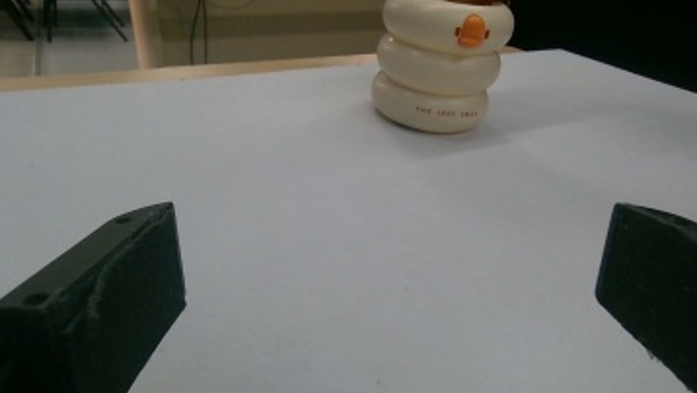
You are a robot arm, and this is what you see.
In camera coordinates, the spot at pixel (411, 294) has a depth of 7.9 in.
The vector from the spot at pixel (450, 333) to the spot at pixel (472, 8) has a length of 9.2 in.
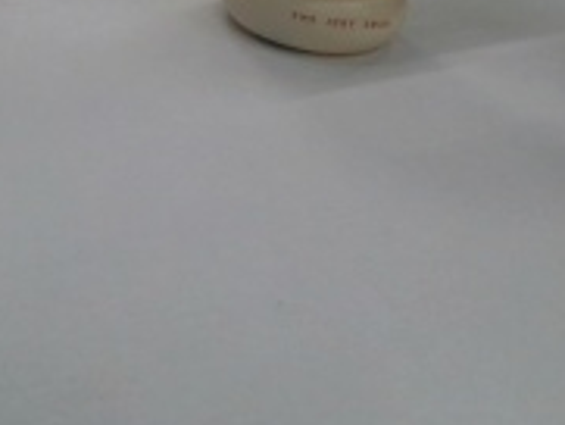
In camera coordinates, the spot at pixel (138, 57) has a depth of 12.7 in.
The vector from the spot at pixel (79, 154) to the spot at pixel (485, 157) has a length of 6.8 in.
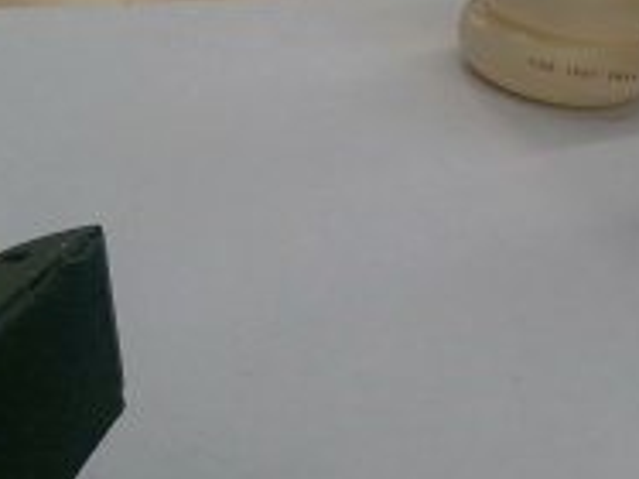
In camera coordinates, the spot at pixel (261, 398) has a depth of 7.6 in.
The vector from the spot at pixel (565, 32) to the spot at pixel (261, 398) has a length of 8.9 in.
